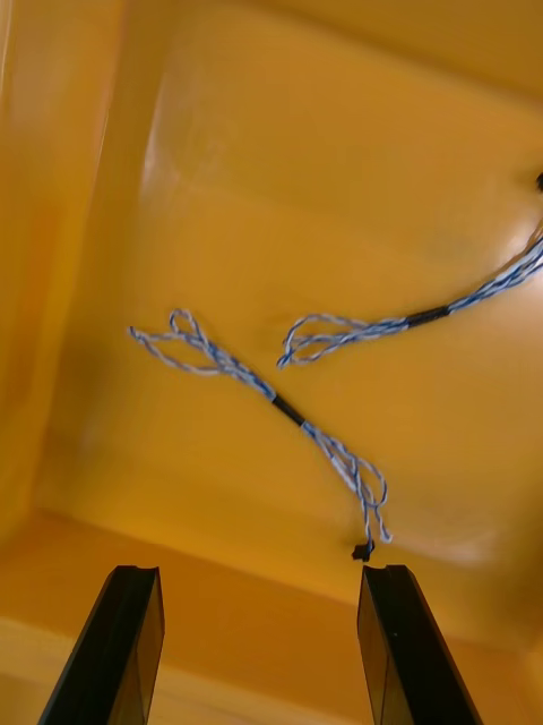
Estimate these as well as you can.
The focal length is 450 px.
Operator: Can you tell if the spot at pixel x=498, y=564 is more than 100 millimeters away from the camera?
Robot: Yep
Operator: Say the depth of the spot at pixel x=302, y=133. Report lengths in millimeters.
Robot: 192
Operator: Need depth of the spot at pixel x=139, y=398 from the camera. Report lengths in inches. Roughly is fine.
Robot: 9
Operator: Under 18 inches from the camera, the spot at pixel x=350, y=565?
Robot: Yep
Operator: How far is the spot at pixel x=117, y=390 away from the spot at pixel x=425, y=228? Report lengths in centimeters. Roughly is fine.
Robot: 17
